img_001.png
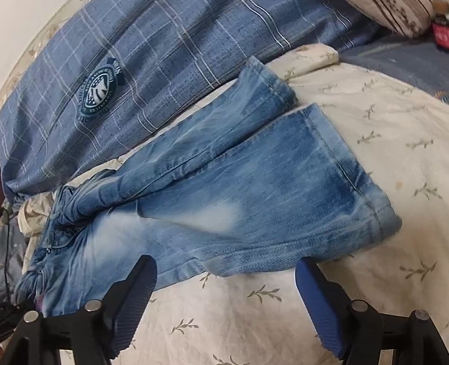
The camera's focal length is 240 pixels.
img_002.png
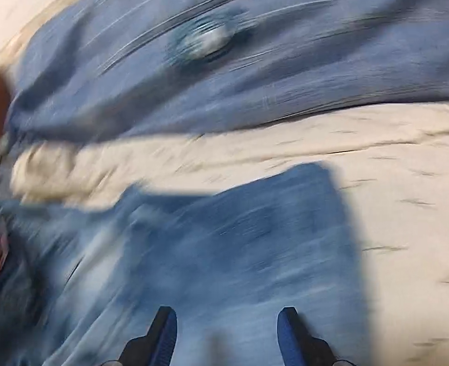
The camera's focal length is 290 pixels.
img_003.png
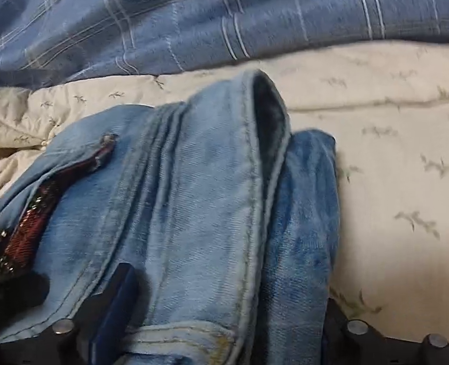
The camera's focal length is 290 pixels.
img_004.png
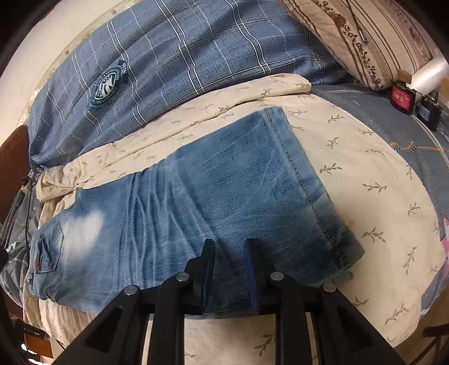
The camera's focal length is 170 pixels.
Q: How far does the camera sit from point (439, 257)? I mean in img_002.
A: 13.4 cm.
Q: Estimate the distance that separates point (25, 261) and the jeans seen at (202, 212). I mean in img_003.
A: I'd say 9.6 cm.
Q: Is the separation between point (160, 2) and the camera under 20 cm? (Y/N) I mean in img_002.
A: N.
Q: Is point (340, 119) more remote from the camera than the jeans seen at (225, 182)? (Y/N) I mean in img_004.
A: Y.
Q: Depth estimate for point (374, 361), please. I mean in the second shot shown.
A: That's 10.0 cm.
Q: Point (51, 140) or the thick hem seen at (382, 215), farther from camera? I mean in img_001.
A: Point (51, 140), I'd say.
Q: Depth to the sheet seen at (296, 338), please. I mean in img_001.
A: The sheet seen at (296, 338) sits about 11.4 cm away.
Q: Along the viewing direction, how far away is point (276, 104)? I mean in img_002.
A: The camera is 38.8 cm from point (276, 104).
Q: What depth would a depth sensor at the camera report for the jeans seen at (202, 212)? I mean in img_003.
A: The depth is 11.3 cm.
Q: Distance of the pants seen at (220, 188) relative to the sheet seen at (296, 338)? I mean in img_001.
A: They're about 14.7 cm apart.
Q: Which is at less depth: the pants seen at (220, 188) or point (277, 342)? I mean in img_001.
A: Point (277, 342), I think.
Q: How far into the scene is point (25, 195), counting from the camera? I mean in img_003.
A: 13.7 cm or so.
